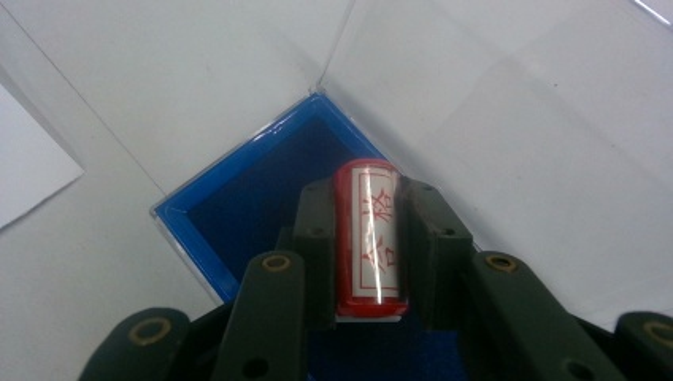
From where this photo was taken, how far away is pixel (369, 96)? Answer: Approximately 16.9 cm.
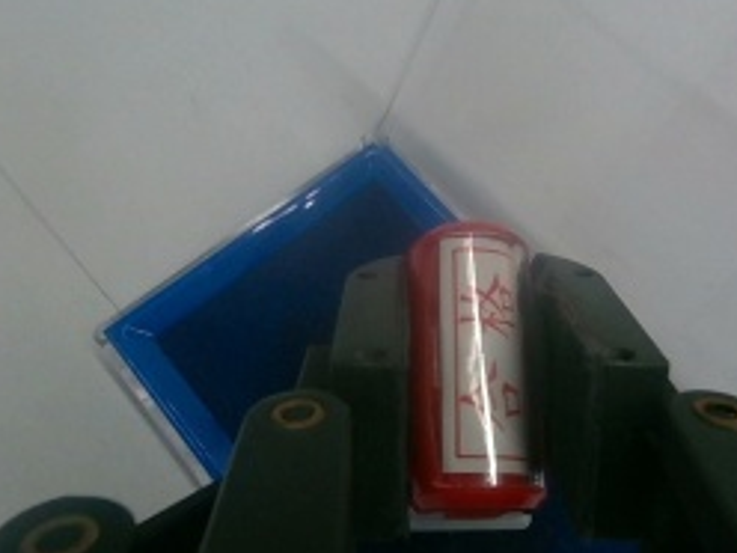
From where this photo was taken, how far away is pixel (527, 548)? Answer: Approximately 13.5 cm.
